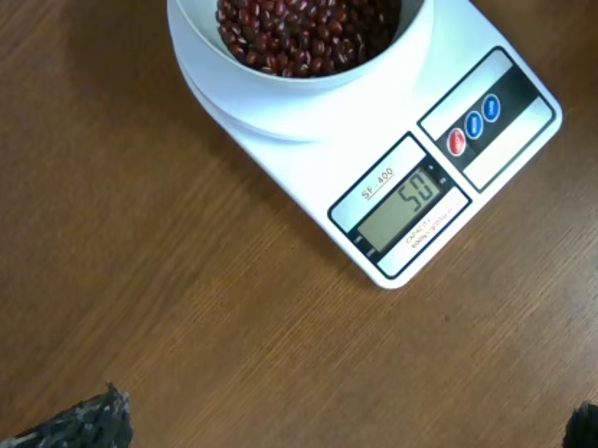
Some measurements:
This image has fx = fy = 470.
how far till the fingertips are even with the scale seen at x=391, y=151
19.9 cm.
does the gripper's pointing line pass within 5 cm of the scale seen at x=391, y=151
Yes.
